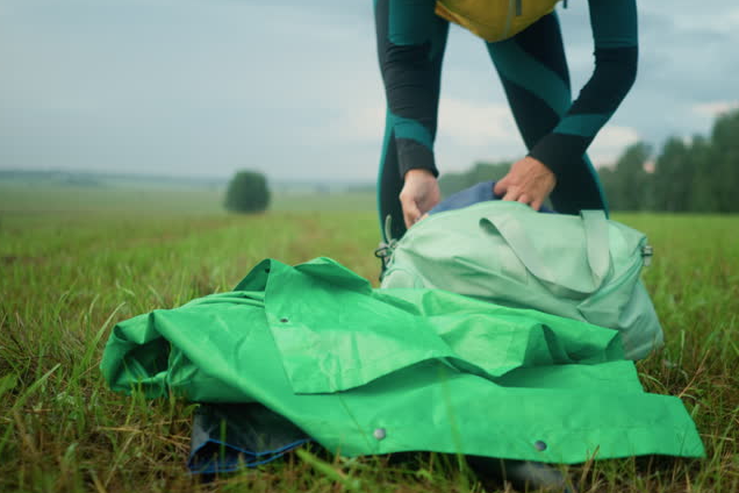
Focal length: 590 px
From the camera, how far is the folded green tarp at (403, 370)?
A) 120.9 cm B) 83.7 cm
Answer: B
